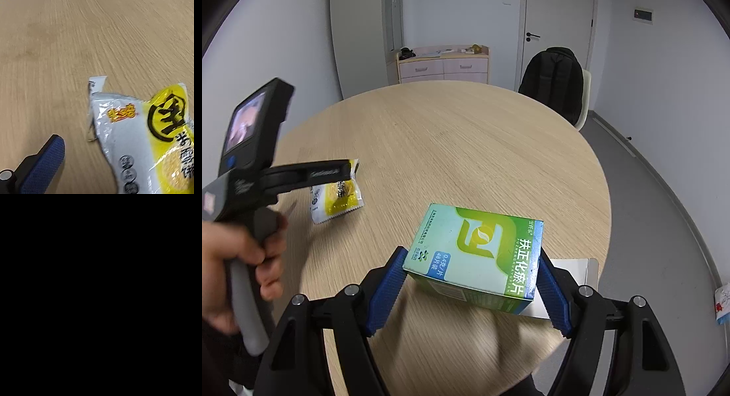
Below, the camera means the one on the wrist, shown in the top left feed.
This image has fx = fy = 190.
> So how much further back is the round wooden table at (140, 23) than the yellow-white wrapper at (158, 150), then? Answer in a sentence.
Taking the yellow-white wrapper at (158, 150) as the reference, the round wooden table at (140, 23) is farther away by 10.1 centimetres.
> Camera-to-spot at pixel (1, 33) range? Answer in a sentence.
The scene depth at the spot at pixel (1, 33) is 27.4 centimetres.
> From where this photo was taken, how far away is the spot at pixel (65, 53)? Answer in a sentence.
The spot at pixel (65, 53) has a depth from the camera of 21.2 centimetres.
